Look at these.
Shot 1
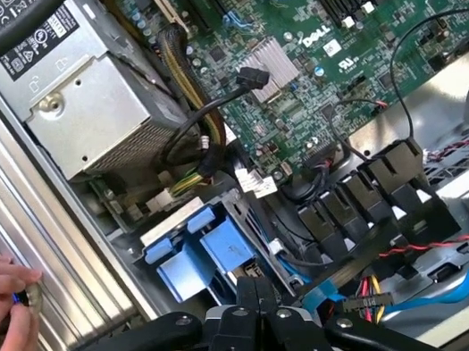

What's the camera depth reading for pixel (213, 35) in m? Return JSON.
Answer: {"value_m": 0.34}
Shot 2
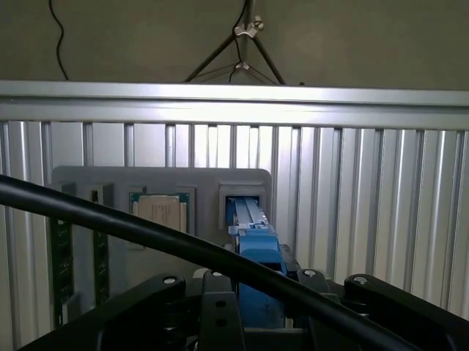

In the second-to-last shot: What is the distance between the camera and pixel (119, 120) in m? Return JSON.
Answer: {"value_m": 0.20}
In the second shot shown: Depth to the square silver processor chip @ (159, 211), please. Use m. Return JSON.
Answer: {"value_m": 0.26}
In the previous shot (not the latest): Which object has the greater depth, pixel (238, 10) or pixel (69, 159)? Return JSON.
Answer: {"value": "pixel (238, 10)"}
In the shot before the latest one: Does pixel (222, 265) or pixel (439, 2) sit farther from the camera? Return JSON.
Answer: {"value": "pixel (439, 2)"}
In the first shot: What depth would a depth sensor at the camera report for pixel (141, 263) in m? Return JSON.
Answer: {"value_m": 0.22}
